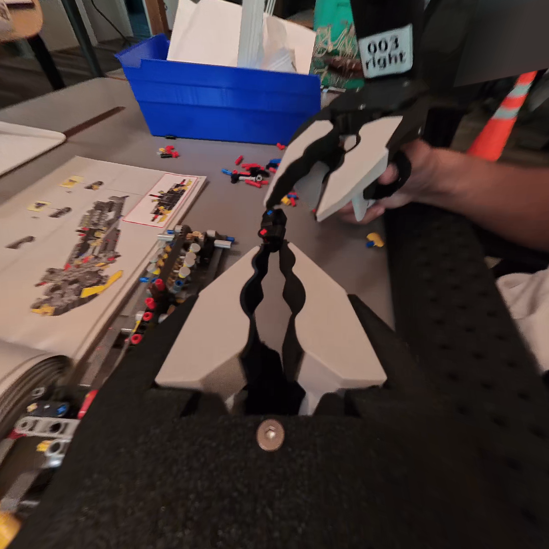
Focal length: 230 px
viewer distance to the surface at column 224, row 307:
9.0 cm
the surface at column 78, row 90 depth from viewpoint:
50.0 cm
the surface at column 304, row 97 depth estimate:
34.2 cm
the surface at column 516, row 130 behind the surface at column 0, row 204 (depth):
236.0 cm
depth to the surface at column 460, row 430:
14.1 cm
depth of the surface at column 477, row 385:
15.9 cm
